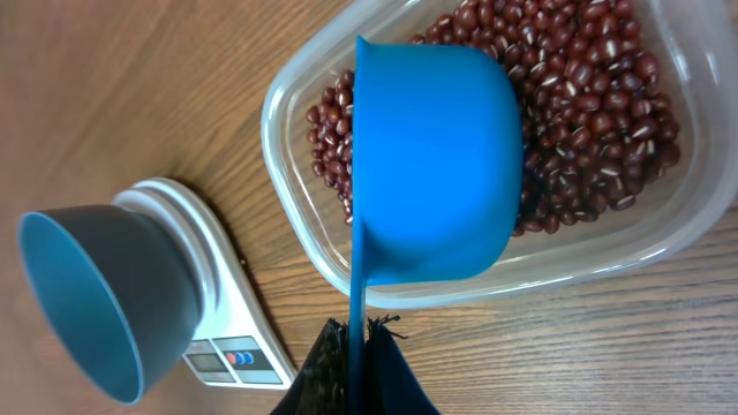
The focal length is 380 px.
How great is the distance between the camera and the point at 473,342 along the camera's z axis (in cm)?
23.3

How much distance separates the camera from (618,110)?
0.395ft

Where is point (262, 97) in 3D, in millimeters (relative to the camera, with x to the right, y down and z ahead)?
(-72, -75, 260)

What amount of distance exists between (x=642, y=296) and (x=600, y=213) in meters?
0.08

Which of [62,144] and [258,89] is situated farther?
[62,144]

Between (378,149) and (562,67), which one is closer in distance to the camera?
(378,149)

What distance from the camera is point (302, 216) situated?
17.6cm

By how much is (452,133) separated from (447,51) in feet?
0.10

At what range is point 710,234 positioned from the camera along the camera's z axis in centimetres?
15.6

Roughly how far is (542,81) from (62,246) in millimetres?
392

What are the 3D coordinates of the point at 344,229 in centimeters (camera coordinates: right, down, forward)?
(-1.1, 1.2, 18.4)

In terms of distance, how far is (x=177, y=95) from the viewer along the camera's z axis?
1.006 ft

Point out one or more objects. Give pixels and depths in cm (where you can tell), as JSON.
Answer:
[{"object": "bright blue bowl", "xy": [99, 293]}, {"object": "small blue scoop", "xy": [432, 173], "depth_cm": 9.7}, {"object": "white scale", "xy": [219, 311], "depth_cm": 33.1}, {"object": "clear tub", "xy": [288, 137]}, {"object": "red-brown beans", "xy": [577, 104], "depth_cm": 12.6}]

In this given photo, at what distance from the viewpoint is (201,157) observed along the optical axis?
0.32m

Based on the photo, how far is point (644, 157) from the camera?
0.384 feet

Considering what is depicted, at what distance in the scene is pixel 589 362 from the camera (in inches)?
7.85

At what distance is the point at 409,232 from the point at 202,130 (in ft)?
0.85
